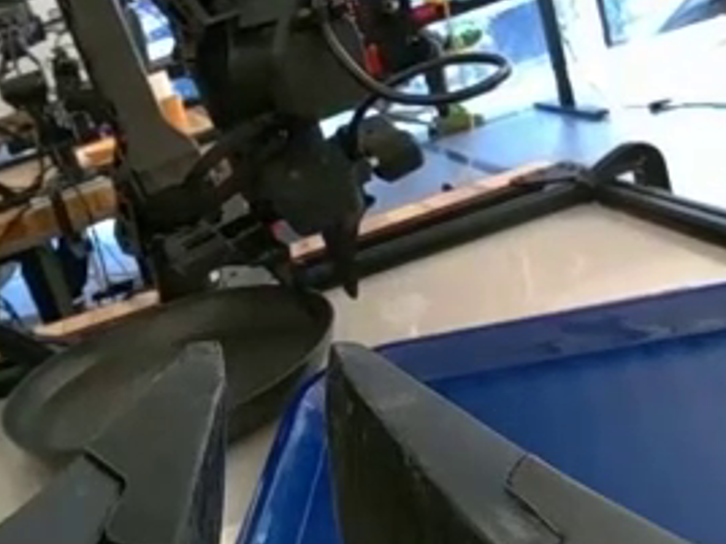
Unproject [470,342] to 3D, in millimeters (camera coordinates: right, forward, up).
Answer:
(65, 577, -44)

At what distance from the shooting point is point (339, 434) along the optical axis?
3.96 inches

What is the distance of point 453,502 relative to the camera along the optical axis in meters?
0.071

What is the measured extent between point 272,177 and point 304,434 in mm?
174

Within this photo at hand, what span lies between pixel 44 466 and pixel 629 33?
517.2 centimetres

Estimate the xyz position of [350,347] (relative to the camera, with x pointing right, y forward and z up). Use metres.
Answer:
(-0.002, 0.107, -0.009)

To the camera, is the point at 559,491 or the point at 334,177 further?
the point at 334,177

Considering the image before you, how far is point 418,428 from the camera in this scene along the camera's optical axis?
8.3 cm

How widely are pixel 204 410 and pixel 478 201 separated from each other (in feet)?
2.757

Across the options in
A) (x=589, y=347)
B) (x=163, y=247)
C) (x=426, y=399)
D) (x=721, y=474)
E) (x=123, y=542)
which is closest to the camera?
(x=123, y=542)

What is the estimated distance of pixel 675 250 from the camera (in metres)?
0.709

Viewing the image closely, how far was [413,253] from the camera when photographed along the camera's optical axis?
85.5 centimetres

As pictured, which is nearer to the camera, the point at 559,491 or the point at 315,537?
the point at 559,491

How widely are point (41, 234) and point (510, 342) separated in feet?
4.608

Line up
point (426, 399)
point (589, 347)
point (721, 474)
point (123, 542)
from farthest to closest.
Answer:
point (589, 347), point (721, 474), point (426, 399), point (123, 542)

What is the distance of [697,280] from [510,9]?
476.7 cm

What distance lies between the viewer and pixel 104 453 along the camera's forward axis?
0.237ft

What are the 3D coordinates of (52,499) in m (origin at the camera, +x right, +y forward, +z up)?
(-0.023, 0.064, -0.017)

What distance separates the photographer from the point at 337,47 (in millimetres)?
519

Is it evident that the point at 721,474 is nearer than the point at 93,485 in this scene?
No

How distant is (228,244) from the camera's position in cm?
71.2

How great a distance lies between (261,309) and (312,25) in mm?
303

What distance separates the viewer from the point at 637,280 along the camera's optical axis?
67.7 centimetres
